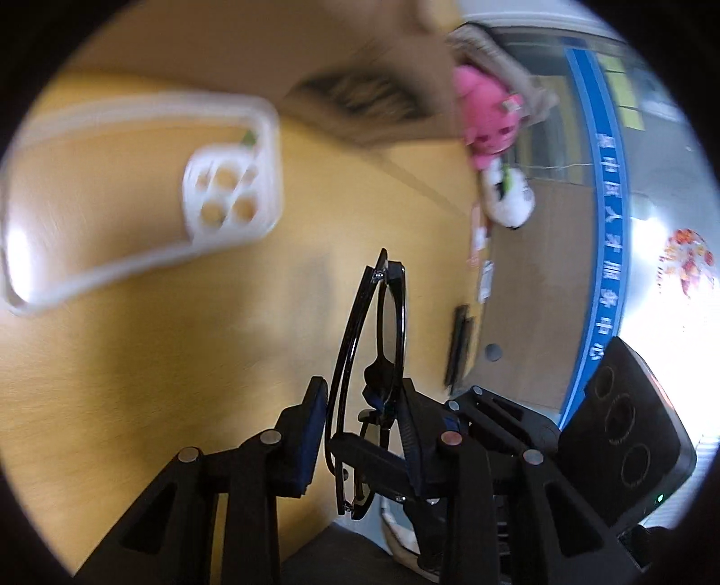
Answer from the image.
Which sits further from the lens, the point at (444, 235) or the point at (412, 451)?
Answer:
point at (444, 235)
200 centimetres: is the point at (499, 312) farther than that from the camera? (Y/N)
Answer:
N
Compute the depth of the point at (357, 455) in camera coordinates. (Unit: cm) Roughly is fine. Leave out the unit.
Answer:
10
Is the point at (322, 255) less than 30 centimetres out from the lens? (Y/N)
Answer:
Y
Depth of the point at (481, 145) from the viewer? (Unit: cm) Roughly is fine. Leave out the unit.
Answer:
43
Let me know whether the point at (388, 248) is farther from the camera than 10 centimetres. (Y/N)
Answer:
Y
